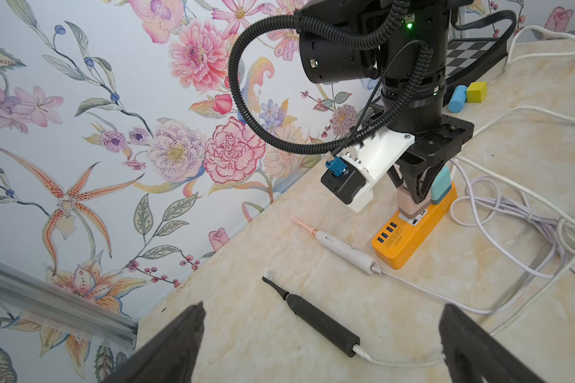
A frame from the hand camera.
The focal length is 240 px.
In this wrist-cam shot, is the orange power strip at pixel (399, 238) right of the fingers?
Yes.

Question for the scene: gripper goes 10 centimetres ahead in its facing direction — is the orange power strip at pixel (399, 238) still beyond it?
Yes.

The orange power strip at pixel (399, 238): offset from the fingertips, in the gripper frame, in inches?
right: 4.5, down: 5.6, forward: 8.8

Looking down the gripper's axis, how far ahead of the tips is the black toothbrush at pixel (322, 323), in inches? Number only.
6.1

